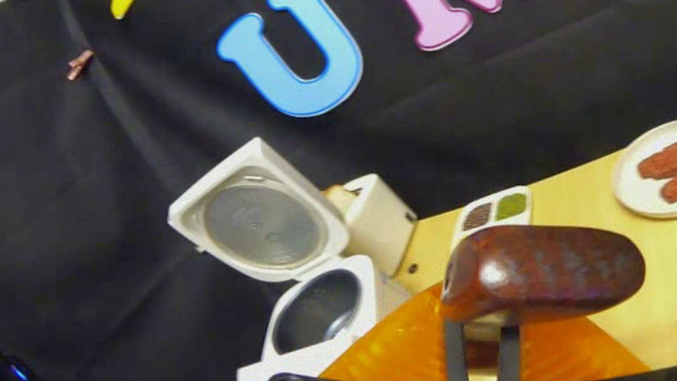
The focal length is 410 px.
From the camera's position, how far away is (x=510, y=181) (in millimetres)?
855

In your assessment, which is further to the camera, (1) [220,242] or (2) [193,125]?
(2) [193,125]

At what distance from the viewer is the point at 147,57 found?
1014mm

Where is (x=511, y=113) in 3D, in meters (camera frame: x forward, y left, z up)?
(0.730, -0.341, 0.168)

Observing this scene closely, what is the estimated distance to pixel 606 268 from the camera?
6.4 centimetres

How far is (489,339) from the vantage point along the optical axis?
0.328 ft

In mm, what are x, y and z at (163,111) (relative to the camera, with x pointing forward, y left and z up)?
(1106, 535, 220)

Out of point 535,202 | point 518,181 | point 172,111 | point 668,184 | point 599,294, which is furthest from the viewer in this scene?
point 172,111

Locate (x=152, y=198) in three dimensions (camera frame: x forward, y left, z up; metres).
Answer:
(1.357, 0.685, -0.075)

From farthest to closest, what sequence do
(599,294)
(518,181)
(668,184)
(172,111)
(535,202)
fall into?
(172,111) > (518,181) > (535,202) > (668,184) > (599,294)

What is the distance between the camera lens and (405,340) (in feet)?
0.339

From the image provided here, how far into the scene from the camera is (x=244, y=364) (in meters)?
1.145

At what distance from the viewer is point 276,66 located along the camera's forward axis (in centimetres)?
89.8

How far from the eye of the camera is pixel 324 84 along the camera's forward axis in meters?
0.879

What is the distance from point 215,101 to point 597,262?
1.064 metres

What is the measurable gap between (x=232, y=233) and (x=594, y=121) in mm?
711

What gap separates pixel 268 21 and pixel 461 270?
89.1 cm

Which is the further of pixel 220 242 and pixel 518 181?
pixel 518 181

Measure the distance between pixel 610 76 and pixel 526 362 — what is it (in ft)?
2.369

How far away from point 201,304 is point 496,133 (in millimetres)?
1072

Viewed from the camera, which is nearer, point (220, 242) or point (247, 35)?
point (220, 242)

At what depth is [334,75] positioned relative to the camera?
85.4cm

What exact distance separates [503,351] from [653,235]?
48.0 cm
